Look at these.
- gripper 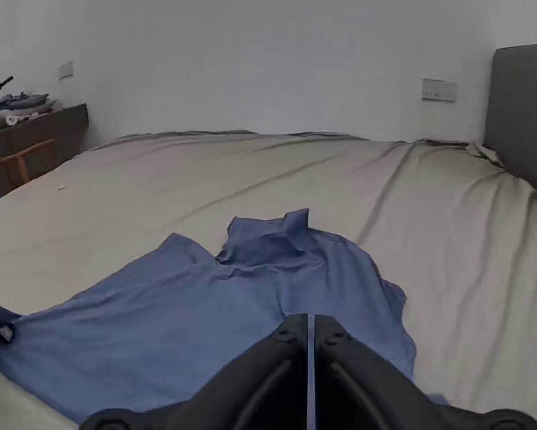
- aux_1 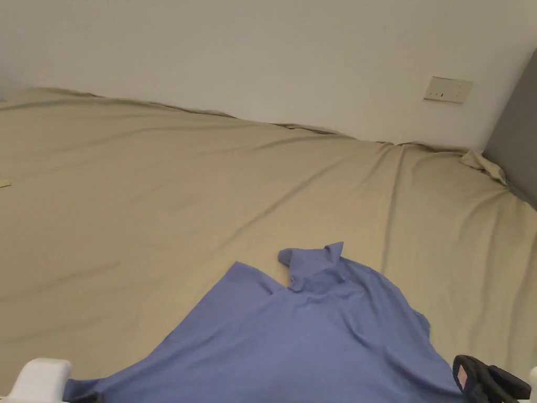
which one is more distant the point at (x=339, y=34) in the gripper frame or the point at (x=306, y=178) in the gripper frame The point at (x=339, y=34) in the gripper frame.
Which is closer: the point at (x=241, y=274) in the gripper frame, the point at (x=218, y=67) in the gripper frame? The point at (x=241, y=274) in the gripper frame.
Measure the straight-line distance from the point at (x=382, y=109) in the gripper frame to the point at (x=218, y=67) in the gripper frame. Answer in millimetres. 799 mm.
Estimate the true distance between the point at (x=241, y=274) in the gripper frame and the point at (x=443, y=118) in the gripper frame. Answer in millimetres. 1174 mm.
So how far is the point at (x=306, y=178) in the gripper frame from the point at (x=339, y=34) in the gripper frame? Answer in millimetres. 745 mm.
